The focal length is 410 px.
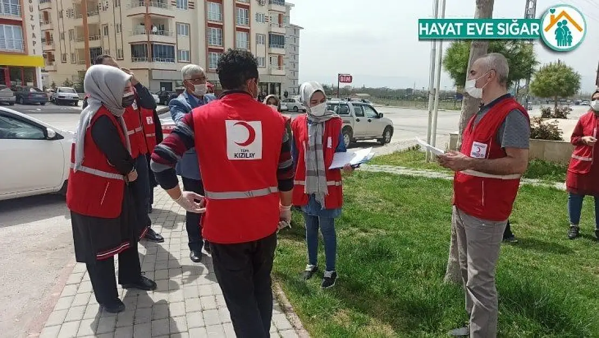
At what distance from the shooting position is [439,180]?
29.5ft

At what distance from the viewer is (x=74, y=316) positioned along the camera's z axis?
11.1ft

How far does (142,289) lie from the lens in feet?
12.5

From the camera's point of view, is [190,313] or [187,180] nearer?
[190,313]

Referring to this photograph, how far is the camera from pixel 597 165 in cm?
539

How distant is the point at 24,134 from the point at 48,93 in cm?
3717

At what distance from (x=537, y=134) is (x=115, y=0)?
4875 cm

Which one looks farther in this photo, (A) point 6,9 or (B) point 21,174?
(A) point 6,9

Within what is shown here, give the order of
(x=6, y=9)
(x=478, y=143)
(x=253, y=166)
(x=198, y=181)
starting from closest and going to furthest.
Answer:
1. (x=253, y=166)
2. (x=478, y=143)
3. (x=198, y=181)
4. (x=6, y=9)

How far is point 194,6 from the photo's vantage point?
1914 inches

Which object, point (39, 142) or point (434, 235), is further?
point (39, 142)

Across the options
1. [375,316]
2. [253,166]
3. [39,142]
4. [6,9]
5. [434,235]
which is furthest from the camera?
[6,9]

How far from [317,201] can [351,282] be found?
2.76ft

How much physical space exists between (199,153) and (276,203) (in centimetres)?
56

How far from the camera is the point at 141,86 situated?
450 cm

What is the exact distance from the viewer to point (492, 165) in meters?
2.58

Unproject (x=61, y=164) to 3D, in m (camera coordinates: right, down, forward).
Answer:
(-3.83, -0.08, 6.64)

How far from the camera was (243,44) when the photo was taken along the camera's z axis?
5425cm

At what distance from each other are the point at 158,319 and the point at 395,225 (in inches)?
140

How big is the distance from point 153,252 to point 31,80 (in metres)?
43.7

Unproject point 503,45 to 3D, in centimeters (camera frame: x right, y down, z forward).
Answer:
(713, -430, 1448)

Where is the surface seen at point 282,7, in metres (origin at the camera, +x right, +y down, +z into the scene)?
(-2.42, -22.98, 58.94)

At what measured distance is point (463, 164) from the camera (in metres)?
2.65
